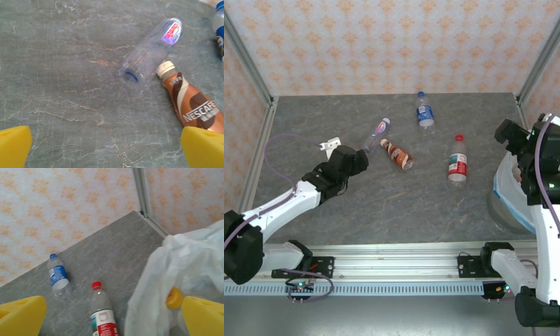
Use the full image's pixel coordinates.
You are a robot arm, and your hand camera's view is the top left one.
How much should the hand move in the plane perpendicular to the gripper's axis to point right at the purple label near (168, 38)?
[A] 10cm left, 2cm down
[B] 10cm left, 2cm up
[C] 10cm right, 2cm down
[D] 10cm right, 2cm up
Answer:
D
What's the left-right separation from the fingertips to the brown coffee bottle near (195, 109)?
[A] 13cm left
[B] 13cm right
Answer:
B
How far does the hand need to go straight ahead to be even with the brown coffee bottle near (195, 109)?
[A] 27cm
[B] 18cm
[C] 11cm
Answer:
C
Ignoring left-right and up-down, how far ahead of the fingers along the gripper's axis is the purple label near (168, 38)?
[A] 19cm
[B] 161cm
[C] 79cm
[D] 39cm
Answer:
A
